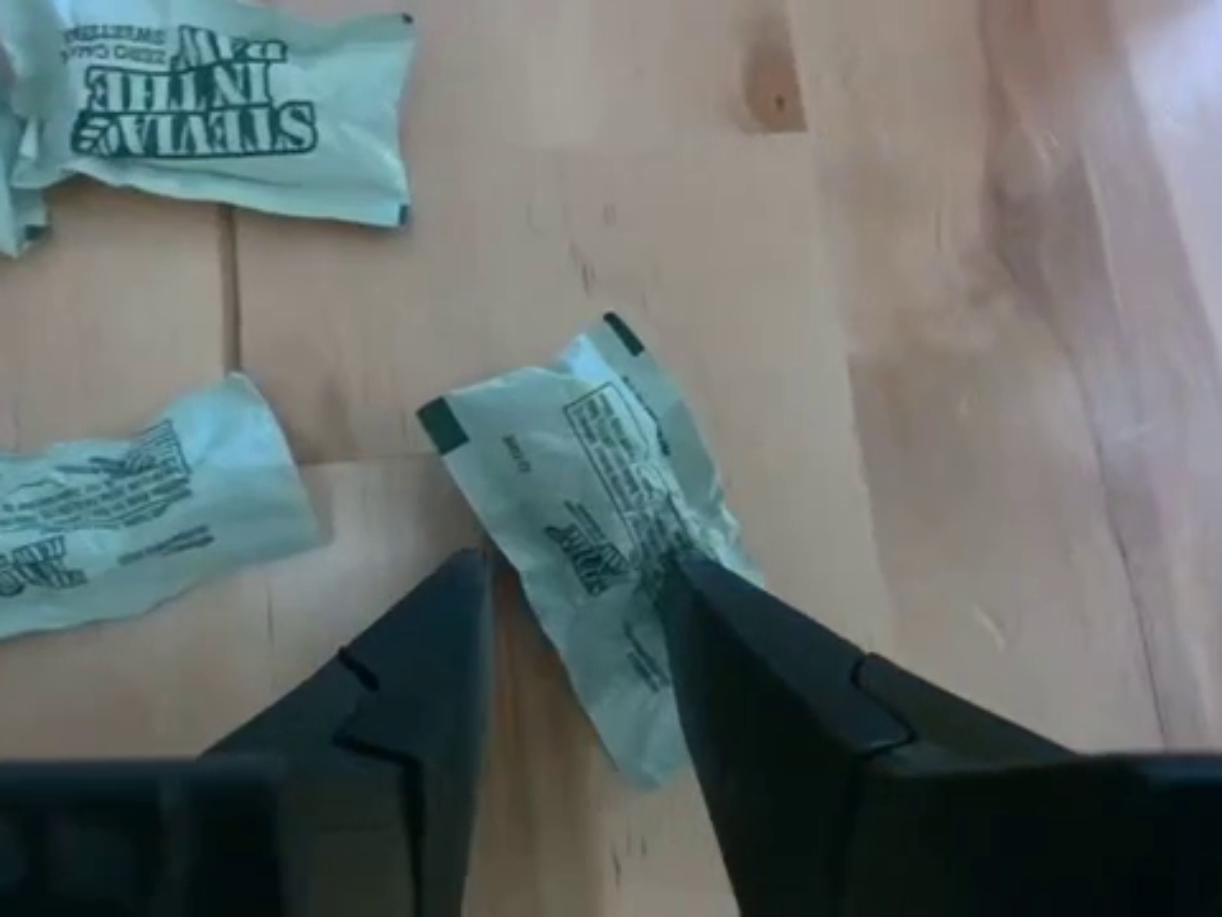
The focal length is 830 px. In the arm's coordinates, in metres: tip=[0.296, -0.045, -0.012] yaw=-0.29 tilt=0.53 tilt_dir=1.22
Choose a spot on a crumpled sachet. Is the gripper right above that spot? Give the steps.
Crumpled sachet: at (637, 676)
Spot straight below the gripper: (596, 596)
Offset right in the image ≈ 0.005 m
Offset up in the image ≈ -0.010 m
Image right, in the arm's axes = (cos(yaw), sin(yaw)) = (cos(-0.29), sin(-0.29)) = (0.958, -0.286)
Image up, in the arm's axes = (-sin(yaw), cos(yaw)) = (0.286, 0.958)
Move = offset right · image right + offset up · image up = 0.005 · (0.958, -0.286) + (-0.010) · (0.286, 0.958) = (0.002, -0.011) m
New position = tip + move = (0.296, -0.045) + (0.002, -0.011) = (0.298, -0.056) m
Length of the move = √(0.002² + (-0.011)²) = 0.011 m
Lined up (within 0.02 m)? 0.011 < 0.02, so yes
